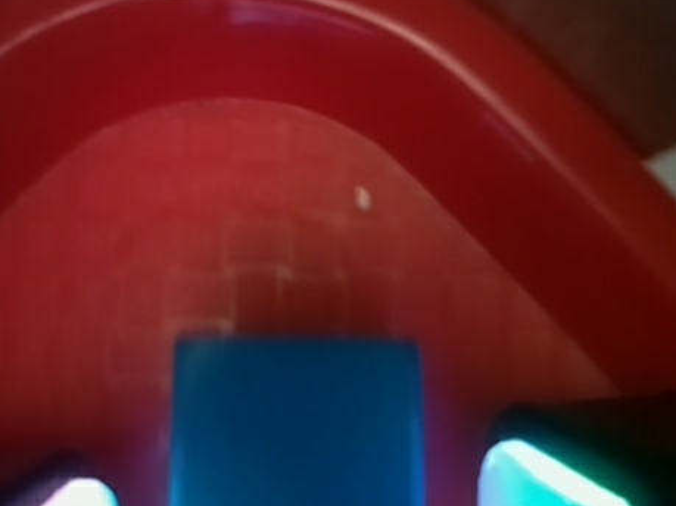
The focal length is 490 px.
the blue block at pixel (298, 489) depth (from camera) ... 1.9 inches
point (155, 6) depth (from camera) ... 2.4 inches
point (525, 297) observed depth ... 3.0 inches
depth to point (221, 264) ... 2.8 inches
measured depth of point (377, 168) ... 3.0 inches
point (68, 314) depth estimate ... 2.6 inches
